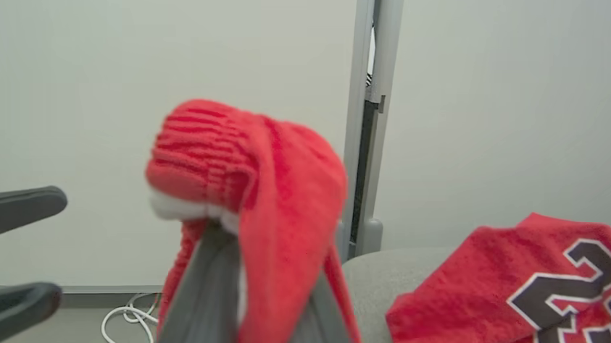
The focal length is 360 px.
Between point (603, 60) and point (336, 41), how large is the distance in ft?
1.666

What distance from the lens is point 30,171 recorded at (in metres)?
0.618

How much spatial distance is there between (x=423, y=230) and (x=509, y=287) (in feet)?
1.742

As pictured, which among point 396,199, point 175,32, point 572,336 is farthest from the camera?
point 396,199

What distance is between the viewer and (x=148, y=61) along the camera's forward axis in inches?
22.93

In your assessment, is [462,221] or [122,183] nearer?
[122,183]

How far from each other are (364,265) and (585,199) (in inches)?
25.21

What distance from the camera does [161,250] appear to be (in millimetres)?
728

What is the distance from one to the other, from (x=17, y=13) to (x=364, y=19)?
59.3cm

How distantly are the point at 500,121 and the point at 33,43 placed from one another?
0.869m

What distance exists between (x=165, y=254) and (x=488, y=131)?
0.701 metres

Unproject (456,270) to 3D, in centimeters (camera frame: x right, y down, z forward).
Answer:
(12.3, 8.2, 31.0)

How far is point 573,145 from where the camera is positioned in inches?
30.28

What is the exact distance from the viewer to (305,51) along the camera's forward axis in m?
0.621

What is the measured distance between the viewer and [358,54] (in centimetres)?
64.0

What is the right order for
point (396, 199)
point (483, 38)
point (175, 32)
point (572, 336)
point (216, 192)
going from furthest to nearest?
point (396, 199) > point (483, 38) > point (175, 32) > point (572, 336) > point (216, 192)

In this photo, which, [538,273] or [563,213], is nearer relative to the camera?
[538,273]

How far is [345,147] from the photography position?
70.1 cm

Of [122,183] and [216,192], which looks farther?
[122,183]

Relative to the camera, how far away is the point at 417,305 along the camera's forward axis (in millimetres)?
315

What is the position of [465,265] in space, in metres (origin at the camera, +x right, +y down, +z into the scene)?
(0.129, 0.077, 0.309)

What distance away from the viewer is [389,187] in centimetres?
75.3

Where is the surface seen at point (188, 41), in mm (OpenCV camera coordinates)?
(-203, -224, 581)
